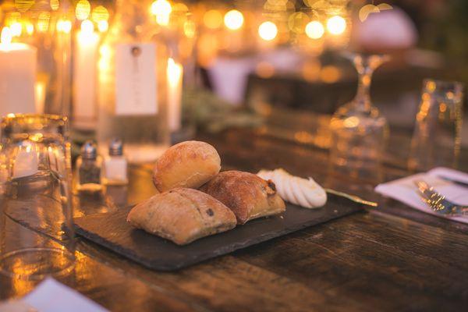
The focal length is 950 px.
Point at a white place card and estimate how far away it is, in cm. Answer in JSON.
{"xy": [136, 79], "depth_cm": 128.2}
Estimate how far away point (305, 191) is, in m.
1.089
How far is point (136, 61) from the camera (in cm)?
128.2
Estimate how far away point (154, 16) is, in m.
1.307
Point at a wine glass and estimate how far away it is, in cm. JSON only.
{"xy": [359, 127], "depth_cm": 134.4}
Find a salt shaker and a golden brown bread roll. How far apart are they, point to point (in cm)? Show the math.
Salt shaker: at (89, 169), depth ≈ 116.0 cm
Golden brown bread roll: at (182, 215), depth ≈ 95.3 cm
Difference across the image ≈ 13.2 cm
Depth difference = 116.0 − 95.3 = 20.7 cm
Distance = √(difference across the image² + depth difference²) = √(13.2² + 20.7²) = 24.6 cm
